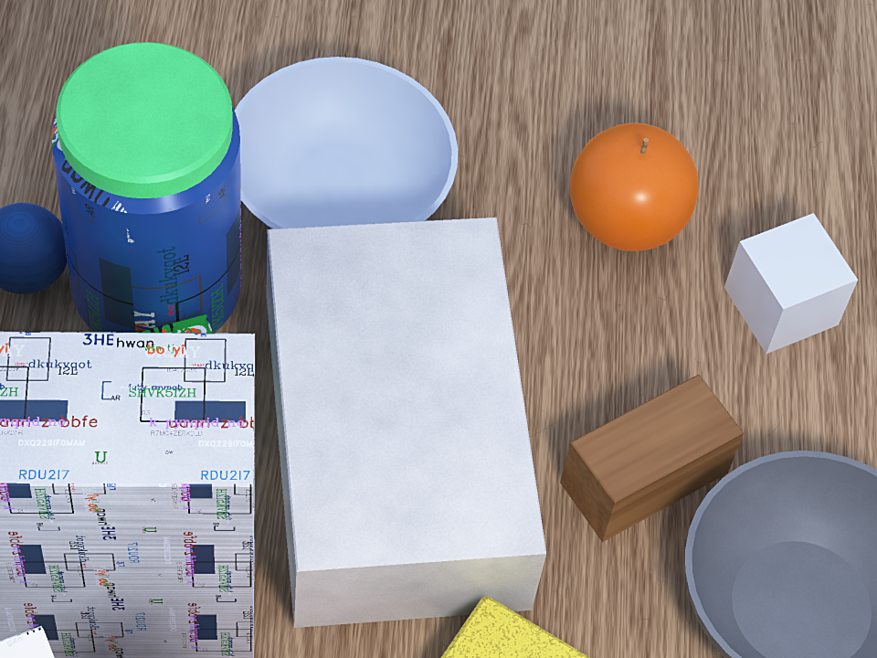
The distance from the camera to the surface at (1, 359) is eighty-two centimetres.
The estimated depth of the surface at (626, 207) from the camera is one hundred five centimetres.
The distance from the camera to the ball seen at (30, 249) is one hundred two centimetres.
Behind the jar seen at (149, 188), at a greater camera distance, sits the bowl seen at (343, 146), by eighteen centimetres.
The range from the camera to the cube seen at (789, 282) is one hundred four centimetres.
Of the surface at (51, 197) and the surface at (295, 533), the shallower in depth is the surface at (295, 533).
